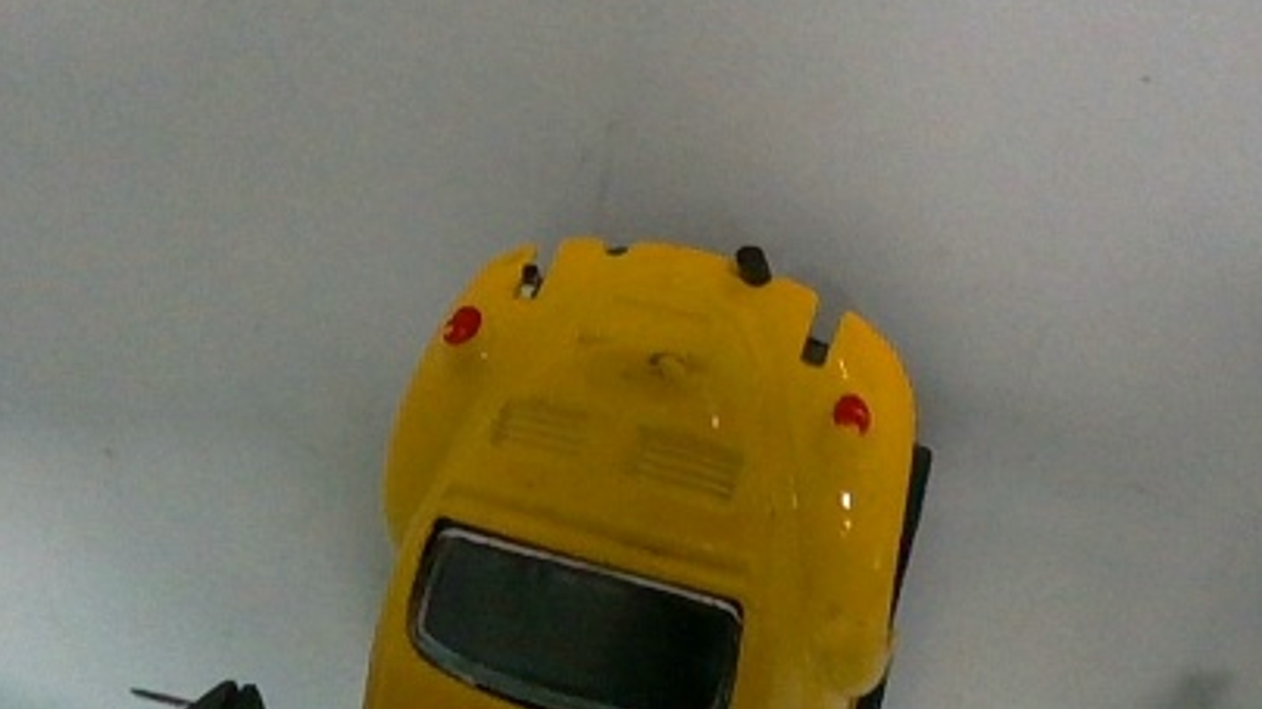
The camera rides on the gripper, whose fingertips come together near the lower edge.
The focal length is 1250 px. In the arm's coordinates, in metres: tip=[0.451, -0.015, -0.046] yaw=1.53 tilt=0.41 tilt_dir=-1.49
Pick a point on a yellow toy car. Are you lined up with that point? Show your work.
Yellow toy car: pixel (654, 488)
Spot straight below the gripper: (745, 692)
Offset right in the image ~ -0.007 m
Offset up in the image ~ 0.022 m
Image right, in the arm's axes = (cos(yaw), sin(yaw)) = (cos(1.53), sin(1.53)) = (0.041, 0.999)
Image up, in the arm's axes = (-sin(yaw), cos(yaw)) = (-0.999, 0.041)
Move = offset right * image right + offset up * image up = -0.007 * (0.041, 0.999) + 0.022 * (-0.999, 0.041) = (-0.022, -0.006) m
Target = tip + move = (0.451, -0.015) + (-0.022, -0.006) = (0.429, -0.021) m
Distance to move = sqrt((-0.022)**2 + (-0.006)**2) = 0.023 m
Lined up (within 0.02 m)? 0.023 >= 0.02, so no
